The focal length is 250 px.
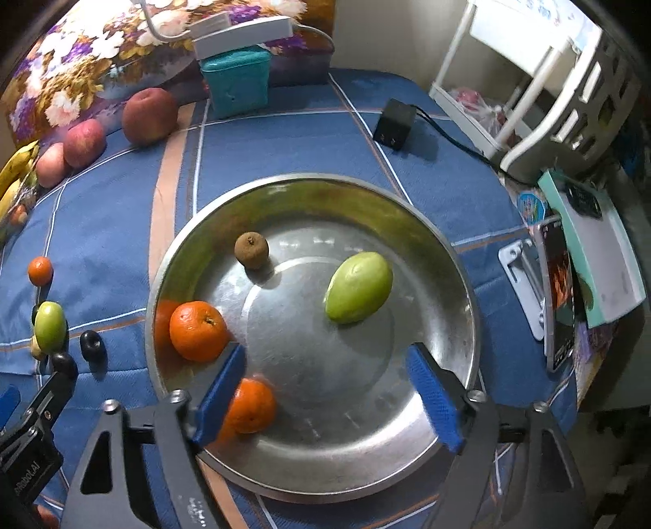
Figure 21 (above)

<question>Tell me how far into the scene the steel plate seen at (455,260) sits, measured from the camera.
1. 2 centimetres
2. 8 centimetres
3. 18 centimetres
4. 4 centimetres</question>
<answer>3</answer>
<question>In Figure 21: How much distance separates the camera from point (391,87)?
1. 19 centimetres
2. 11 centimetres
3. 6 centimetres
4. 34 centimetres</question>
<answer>4</answer>
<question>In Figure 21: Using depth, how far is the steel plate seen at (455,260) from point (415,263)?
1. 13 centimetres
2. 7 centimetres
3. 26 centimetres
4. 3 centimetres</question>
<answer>4</answer>
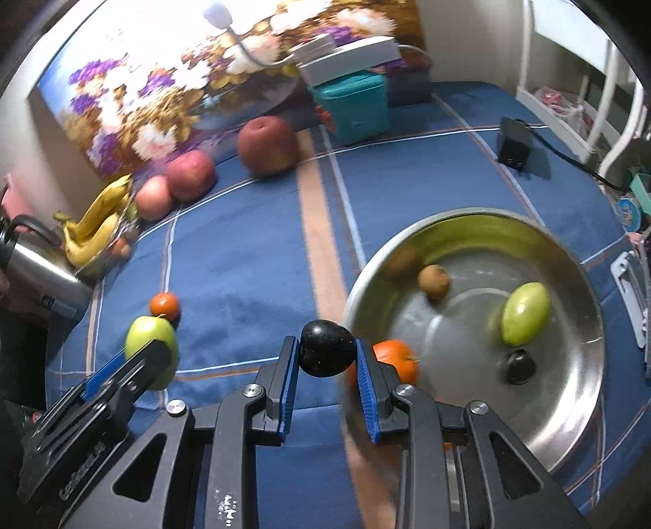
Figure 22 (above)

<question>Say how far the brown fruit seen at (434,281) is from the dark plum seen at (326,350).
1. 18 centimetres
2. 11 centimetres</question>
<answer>2</answer>
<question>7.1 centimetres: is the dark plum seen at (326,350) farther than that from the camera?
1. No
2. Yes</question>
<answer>2</answer>
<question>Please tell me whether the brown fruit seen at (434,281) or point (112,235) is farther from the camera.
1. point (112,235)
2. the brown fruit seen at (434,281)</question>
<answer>1</answer>
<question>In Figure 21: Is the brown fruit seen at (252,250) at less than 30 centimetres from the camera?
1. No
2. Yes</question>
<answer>2</answer>
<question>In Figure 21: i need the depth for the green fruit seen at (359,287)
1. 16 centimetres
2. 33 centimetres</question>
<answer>1</answer>
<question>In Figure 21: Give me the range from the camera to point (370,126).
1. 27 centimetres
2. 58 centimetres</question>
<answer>1</answer>
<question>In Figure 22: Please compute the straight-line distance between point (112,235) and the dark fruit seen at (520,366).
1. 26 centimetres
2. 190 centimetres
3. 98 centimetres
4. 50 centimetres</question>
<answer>4</answer>
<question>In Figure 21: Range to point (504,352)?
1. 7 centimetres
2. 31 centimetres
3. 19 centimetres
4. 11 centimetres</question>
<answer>3</answer>
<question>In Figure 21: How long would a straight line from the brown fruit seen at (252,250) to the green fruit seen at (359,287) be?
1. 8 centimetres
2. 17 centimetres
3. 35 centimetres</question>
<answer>1</answer>
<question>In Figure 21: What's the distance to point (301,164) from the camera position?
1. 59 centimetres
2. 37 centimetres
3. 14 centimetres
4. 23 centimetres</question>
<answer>4</answer>
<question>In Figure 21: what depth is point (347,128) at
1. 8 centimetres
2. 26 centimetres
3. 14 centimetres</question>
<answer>2</answer>
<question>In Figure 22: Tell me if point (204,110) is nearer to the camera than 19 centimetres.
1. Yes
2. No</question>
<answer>2</answer>
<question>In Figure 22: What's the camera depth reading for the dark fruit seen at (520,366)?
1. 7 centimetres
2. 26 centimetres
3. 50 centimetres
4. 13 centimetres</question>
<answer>4</answer>
